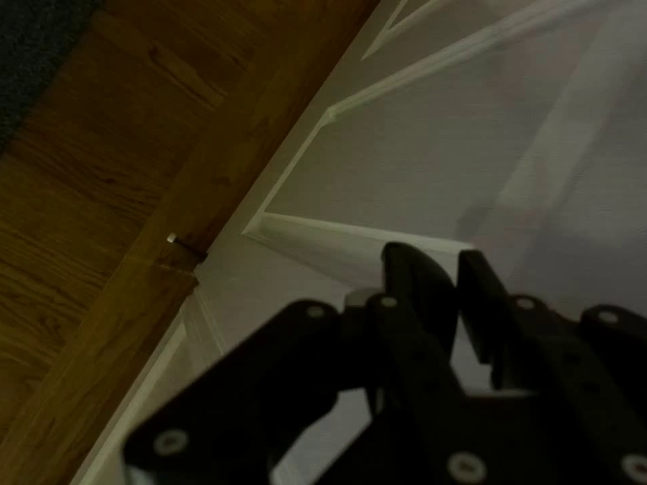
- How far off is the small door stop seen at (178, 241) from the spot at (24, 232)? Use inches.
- approximately 10.2 in
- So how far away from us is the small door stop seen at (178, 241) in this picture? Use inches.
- approximately 38.8 in
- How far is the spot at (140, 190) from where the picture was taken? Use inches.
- approximately 37.8 in
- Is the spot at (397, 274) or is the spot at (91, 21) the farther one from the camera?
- the spot at (91, 21)
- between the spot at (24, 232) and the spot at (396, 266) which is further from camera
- the spot at (24, 232)
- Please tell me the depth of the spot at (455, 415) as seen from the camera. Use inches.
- approximately 3.1 in
